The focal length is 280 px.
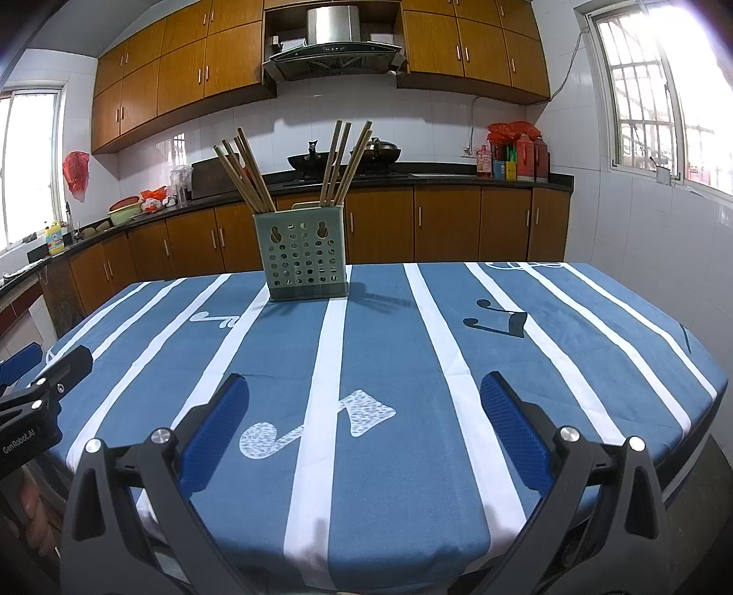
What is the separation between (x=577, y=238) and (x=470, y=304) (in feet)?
5.731

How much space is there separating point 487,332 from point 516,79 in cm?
204.5

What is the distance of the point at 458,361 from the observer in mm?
282

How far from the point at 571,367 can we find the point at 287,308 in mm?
391

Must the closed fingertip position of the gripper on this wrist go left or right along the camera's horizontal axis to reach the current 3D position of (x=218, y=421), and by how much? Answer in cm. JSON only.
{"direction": "left", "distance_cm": 5.1}

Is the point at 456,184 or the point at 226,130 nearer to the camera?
the point at 456,184

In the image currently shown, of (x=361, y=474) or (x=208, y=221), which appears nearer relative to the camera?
(x=361, y=474)

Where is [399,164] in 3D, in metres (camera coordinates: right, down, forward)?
(0.251, -0.980, 1.878)

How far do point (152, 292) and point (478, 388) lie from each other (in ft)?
2.126

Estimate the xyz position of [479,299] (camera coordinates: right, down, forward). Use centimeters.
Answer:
(17.8, 0.1, 41.4)

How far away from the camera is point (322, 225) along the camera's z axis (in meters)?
0.390

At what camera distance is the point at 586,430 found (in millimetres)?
171

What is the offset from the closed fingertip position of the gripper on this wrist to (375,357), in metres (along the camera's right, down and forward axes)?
(0.010, 0.027, 0.170)

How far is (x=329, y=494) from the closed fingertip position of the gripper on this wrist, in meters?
0.106

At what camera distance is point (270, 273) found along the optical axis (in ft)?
1.366

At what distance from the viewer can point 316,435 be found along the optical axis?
20.7 centimetres

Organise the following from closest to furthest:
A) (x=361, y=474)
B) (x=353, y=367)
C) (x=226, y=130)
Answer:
(x=361, y=474) < (x=353, y=367) < (x=226, y=130)

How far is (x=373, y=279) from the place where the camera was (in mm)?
496

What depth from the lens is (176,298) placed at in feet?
1.534

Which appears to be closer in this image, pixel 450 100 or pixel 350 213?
pixel 350 213

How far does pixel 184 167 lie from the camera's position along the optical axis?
165.2 centimetres

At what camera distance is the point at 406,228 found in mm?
1533

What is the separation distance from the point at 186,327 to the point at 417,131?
200.7cm

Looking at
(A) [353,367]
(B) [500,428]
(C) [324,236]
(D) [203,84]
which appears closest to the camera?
(B) [500,428]

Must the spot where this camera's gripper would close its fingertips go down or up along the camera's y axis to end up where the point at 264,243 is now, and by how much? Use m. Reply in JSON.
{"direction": "up", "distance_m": 0.118}

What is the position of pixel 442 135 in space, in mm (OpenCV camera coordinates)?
(576, -1217, 1795)

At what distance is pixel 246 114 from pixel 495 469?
2.304 meters
